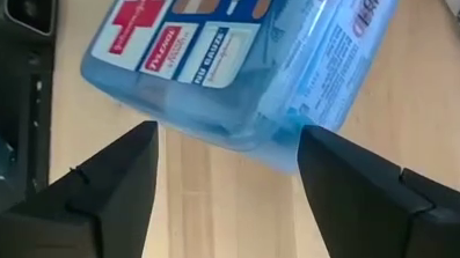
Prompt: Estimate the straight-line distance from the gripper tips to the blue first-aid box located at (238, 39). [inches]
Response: I estimate 1.2 inches.

